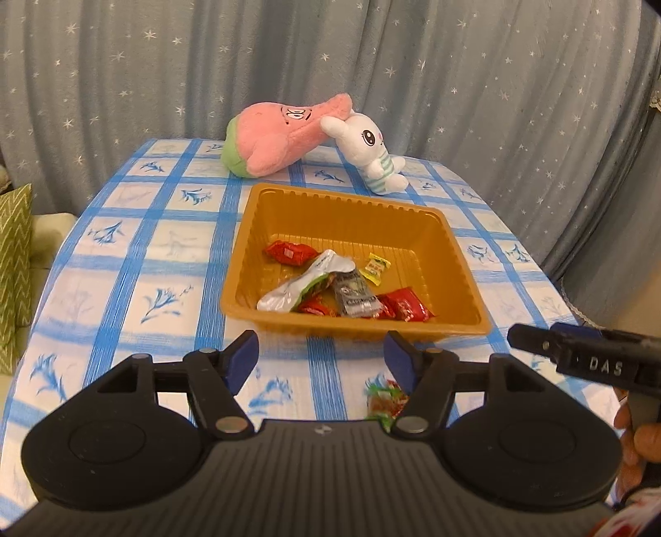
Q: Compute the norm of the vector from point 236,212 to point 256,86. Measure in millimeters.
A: approx. 417 mm
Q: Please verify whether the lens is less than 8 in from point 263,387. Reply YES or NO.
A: NO
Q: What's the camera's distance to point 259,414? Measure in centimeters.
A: approx. 24.5 cm
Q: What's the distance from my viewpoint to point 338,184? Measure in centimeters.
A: approx. 57.3 cm
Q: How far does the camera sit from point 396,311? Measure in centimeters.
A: approx. 33.6 cm
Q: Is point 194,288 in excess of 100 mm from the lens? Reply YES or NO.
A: YES
